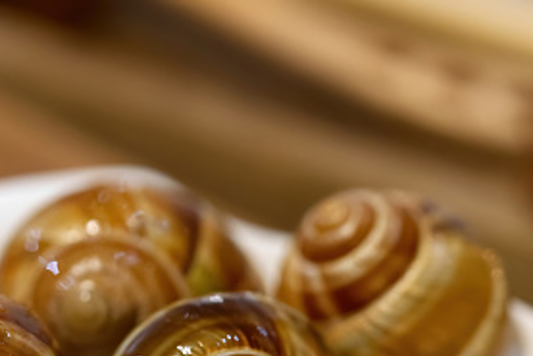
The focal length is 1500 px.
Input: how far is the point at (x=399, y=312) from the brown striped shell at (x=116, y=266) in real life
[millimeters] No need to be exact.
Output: 42 mm.
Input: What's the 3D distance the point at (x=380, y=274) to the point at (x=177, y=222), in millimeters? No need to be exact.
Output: 35 mm.
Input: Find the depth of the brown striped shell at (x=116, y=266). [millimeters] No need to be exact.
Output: 221 mm.
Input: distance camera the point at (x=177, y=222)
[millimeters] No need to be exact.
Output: 237 mm.
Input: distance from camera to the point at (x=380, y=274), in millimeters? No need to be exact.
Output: 223 mm.
